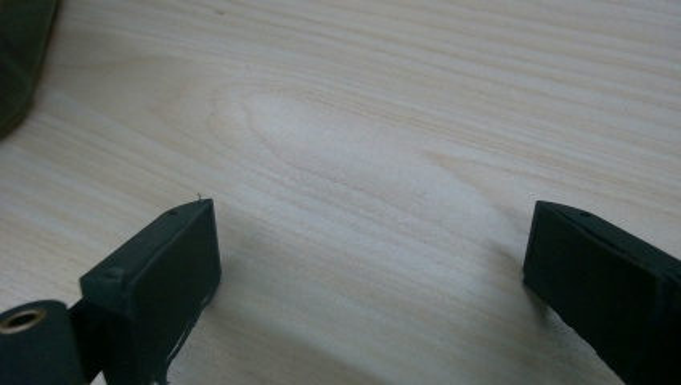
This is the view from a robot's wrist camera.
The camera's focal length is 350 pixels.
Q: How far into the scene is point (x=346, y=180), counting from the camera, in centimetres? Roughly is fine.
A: The depth is 12 cm.
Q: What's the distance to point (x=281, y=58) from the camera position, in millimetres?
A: Roughly 143 mm.
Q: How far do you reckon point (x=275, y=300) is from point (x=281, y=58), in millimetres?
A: I get 96 mm.
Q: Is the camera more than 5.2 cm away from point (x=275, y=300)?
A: Yes.
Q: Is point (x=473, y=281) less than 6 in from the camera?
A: Yes.
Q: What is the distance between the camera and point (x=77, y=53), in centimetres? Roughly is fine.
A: Around 15 cm.
